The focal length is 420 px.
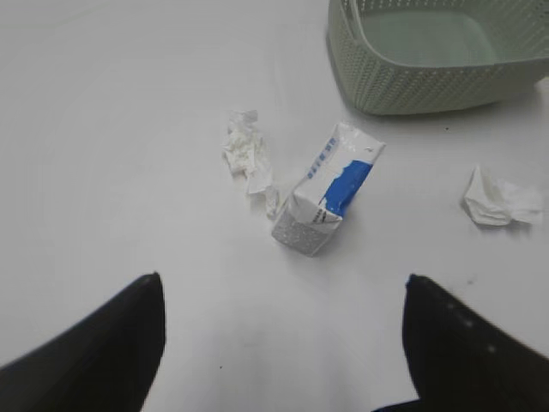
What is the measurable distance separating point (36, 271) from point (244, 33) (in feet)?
0.948

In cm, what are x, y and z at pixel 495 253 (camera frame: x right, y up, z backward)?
(19.2, -5.3, -37.3)

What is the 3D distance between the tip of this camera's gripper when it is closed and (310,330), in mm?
225

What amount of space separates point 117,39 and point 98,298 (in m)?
0.245

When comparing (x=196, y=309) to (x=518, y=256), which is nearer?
(x=196, y=309)

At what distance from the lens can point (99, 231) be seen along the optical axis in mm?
339

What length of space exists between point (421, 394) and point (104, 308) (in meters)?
0.081

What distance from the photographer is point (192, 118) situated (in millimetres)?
388

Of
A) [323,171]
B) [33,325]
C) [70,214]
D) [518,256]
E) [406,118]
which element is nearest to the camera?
[323,171]

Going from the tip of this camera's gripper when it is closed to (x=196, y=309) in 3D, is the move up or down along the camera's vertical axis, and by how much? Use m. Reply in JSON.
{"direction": "down", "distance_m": 0.057}

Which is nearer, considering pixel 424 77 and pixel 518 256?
pixel 424 77

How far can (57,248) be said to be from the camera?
0.331m

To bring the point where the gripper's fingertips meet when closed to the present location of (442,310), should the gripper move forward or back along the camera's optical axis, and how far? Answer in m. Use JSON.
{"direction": "back", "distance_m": 0.024}

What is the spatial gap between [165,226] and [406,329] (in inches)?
10.32

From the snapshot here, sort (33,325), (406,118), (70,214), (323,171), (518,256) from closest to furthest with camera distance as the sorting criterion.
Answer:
(323,171) → (33,325) → (70,214) → (518,256) → (406,118)

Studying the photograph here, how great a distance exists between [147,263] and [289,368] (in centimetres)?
13.6

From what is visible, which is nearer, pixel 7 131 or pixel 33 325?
pixel 33 325

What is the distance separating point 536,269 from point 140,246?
0.339m

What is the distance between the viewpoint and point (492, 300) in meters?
0.358

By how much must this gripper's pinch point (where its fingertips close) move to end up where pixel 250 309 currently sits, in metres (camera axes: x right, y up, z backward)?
(-0.023, -0.058, -0.211)

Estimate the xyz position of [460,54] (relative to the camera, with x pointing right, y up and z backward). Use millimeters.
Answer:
(194, 147, -450)

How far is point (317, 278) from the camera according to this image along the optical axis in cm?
34.6

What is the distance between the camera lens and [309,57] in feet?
1.408

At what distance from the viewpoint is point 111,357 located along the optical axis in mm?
87

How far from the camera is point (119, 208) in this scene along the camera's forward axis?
34.8 cm

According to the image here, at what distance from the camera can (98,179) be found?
1.165ft

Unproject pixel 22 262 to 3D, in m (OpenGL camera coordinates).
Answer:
(-0.194, -0.052, -0.324)
